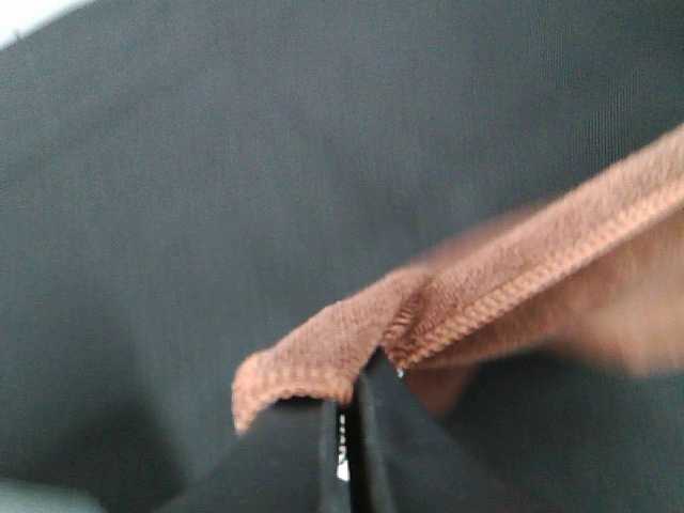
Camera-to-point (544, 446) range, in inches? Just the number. 10.0
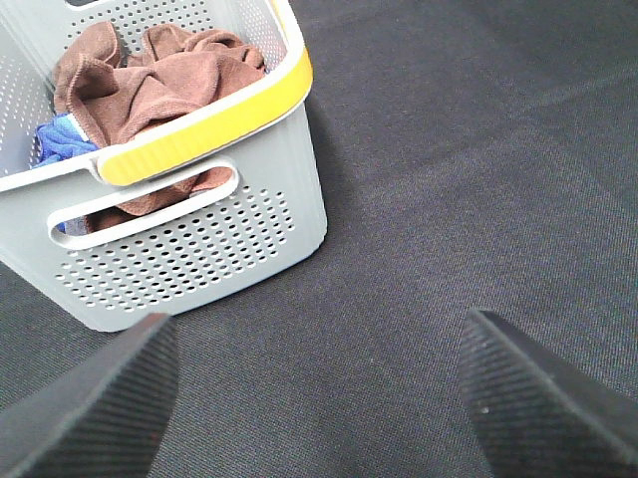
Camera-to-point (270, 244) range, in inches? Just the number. 15.6
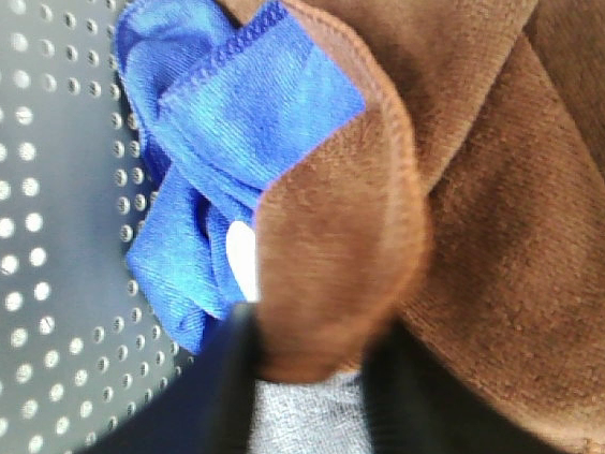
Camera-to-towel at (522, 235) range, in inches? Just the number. 4.8
